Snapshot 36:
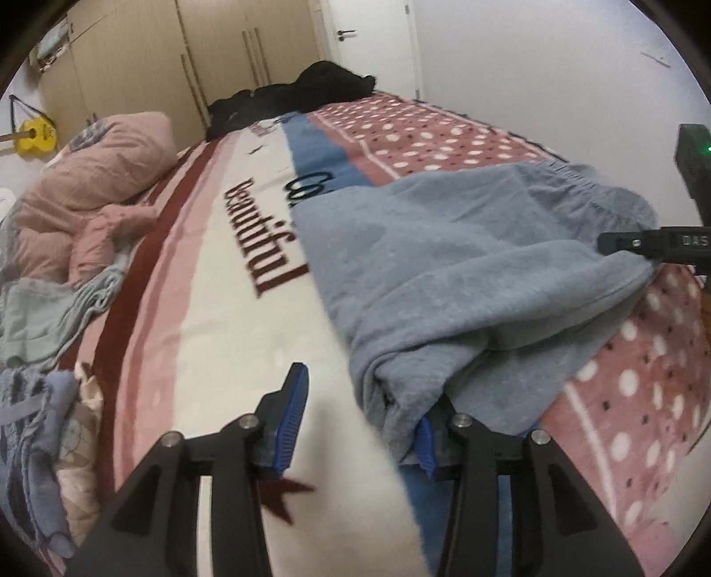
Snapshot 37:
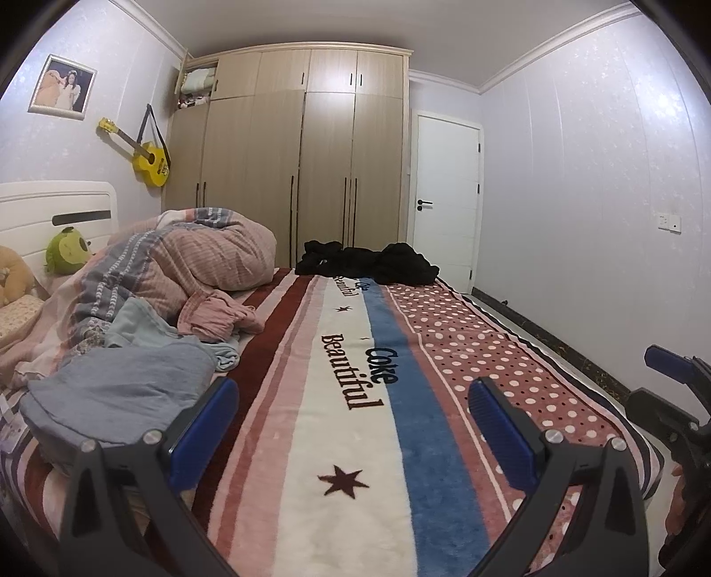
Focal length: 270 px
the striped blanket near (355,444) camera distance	32.0cm.
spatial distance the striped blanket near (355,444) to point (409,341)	33.7cm.
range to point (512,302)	220.3cm.
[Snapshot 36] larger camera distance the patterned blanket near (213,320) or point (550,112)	Point (550,112).
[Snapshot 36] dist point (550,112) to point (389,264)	181.0cm.
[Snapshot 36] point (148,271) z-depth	27.8cm.
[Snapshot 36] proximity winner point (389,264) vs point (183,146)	Point (389,264).
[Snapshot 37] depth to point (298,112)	179.0cm.
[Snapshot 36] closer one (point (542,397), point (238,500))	Point (238,500).
